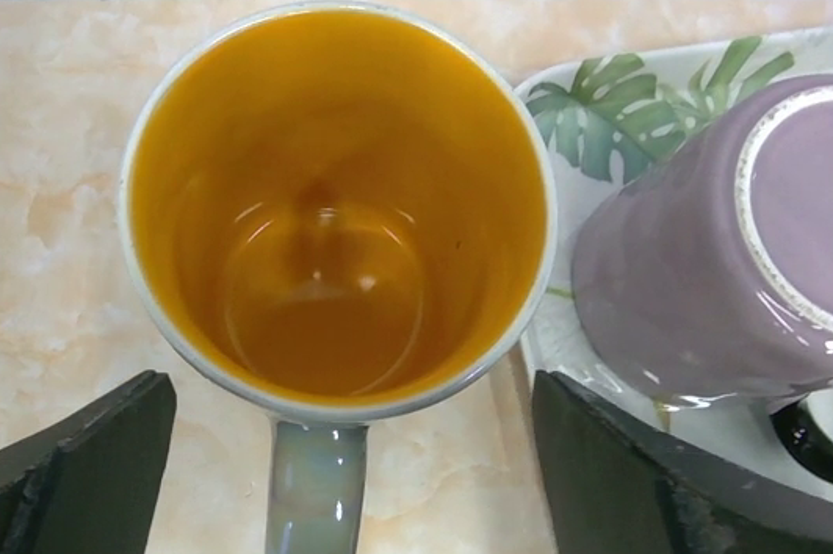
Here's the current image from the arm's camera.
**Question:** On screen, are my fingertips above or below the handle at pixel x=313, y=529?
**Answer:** above

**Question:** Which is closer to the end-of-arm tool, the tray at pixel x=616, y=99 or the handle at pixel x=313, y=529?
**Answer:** the handle

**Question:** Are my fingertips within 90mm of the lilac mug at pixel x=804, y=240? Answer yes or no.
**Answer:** no

